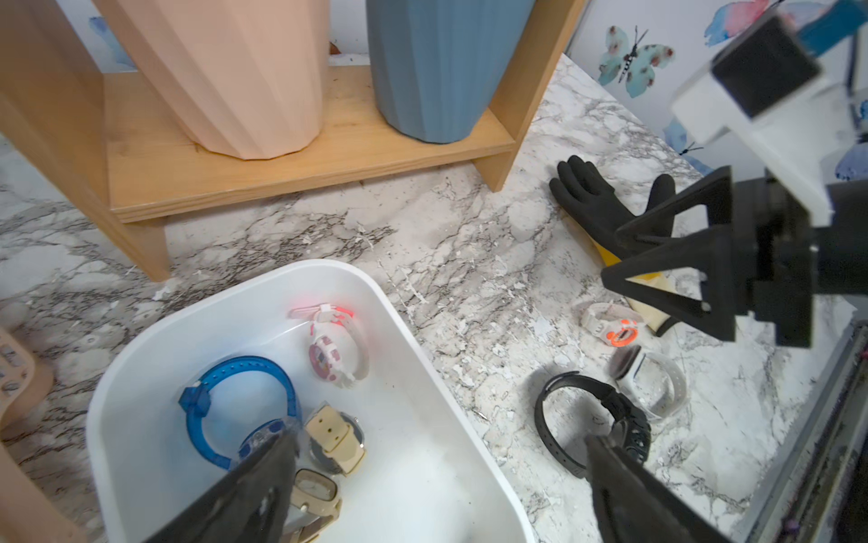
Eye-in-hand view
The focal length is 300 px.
Input: How far sideways must you move the gripper to be aligned with the storage box located at x=358, y=279? Report lengths in millimeters.
Output: 59 left
Input: Along the gripper's forward direction, how far do the fingertips have left to the storage box located at x=358, y=279? Report lengths in millimeters. Number only.
Output: 139
